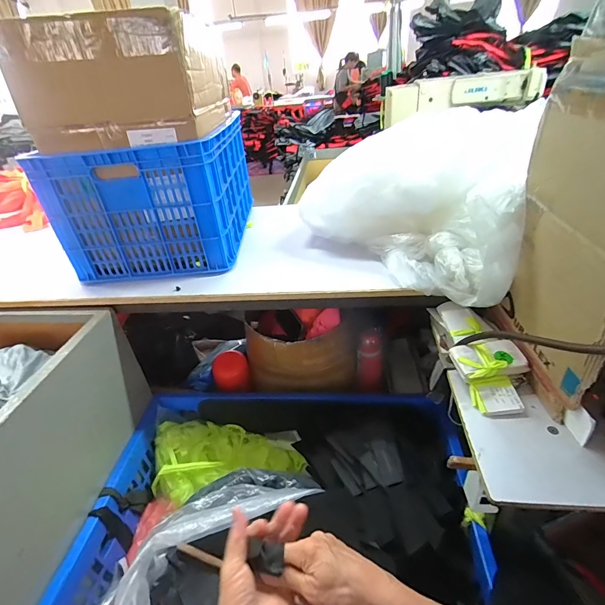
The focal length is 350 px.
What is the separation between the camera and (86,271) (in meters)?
0.865

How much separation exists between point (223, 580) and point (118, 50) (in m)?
0.868

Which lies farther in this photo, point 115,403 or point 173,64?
point 115,403

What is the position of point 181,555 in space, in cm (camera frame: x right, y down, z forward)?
(-21.1, 44.2, 60.8)

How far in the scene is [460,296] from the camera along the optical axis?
25.47 inches

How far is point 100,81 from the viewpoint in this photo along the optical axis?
70.3 centimetres

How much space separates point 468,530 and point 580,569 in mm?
404

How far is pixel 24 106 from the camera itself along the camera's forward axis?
0.703 meters

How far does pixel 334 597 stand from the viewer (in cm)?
33.5

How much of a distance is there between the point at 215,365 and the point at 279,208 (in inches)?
21.32

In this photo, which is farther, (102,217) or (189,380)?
(189,380)

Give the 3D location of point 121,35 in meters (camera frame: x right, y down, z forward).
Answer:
(-0.338, -0.500, 0.651)

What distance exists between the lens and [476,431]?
540 mm

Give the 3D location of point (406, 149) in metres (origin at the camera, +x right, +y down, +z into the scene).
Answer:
(0.220, -0.325, 0.738)

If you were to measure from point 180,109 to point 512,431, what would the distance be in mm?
848

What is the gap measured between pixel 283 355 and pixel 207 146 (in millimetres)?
540

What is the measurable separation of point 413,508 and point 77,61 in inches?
42.22

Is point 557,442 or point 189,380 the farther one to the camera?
point 189,380

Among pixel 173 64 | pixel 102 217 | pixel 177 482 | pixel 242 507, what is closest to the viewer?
pixel 242 507

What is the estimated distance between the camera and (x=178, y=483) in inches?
35.75

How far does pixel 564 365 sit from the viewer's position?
1.678 feet

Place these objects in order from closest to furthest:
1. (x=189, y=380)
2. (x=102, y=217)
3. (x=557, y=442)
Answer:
(x=557, y=442), (x=102, y=217), (x=189, y=380)

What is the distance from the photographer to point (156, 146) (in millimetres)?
719
